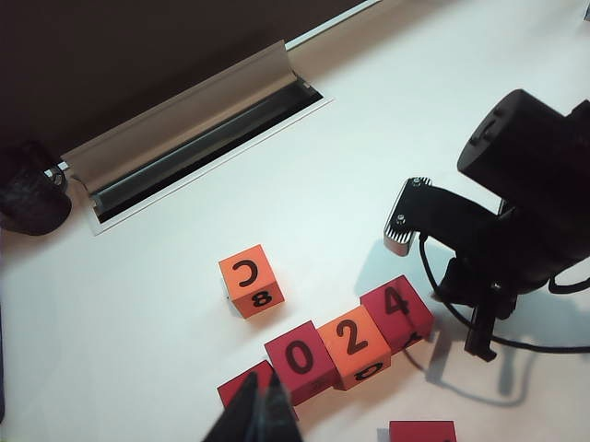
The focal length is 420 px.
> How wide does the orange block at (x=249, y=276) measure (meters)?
0.049 meters
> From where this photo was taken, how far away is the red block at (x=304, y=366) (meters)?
0.379 meters
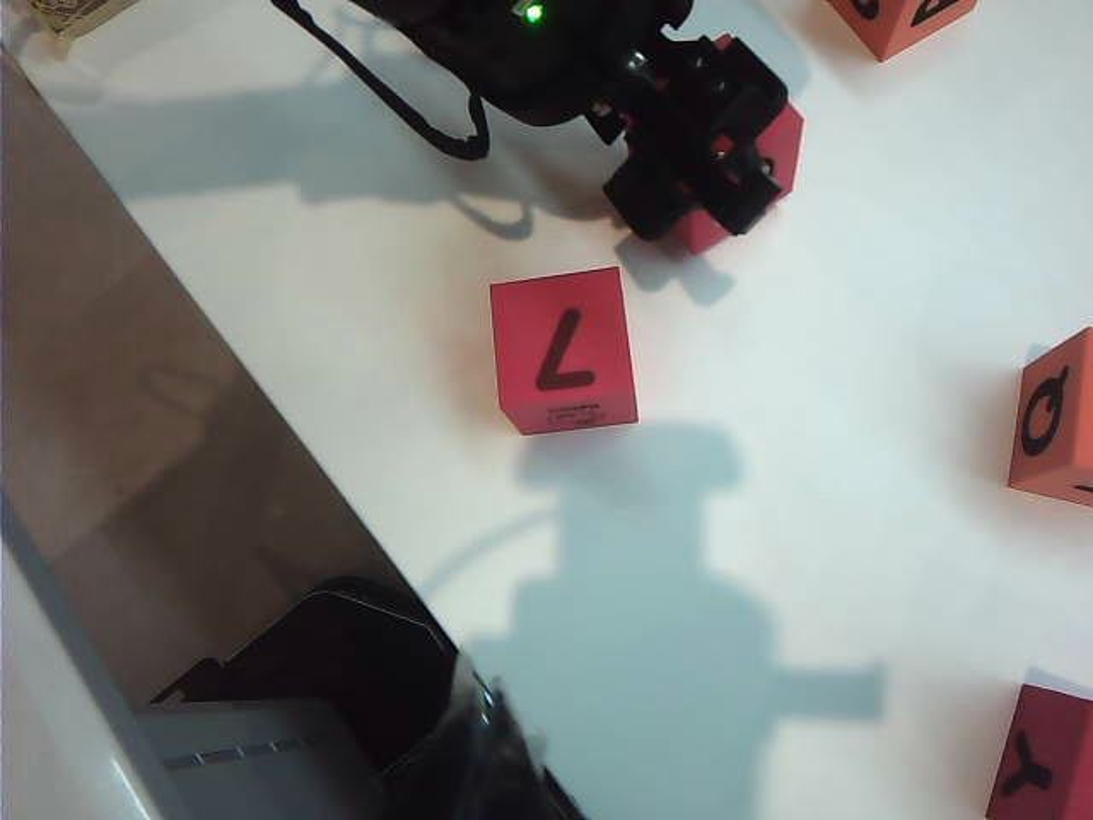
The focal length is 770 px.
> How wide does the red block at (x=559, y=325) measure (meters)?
0.050 meters
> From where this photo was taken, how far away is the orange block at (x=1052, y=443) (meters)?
0.276 meters
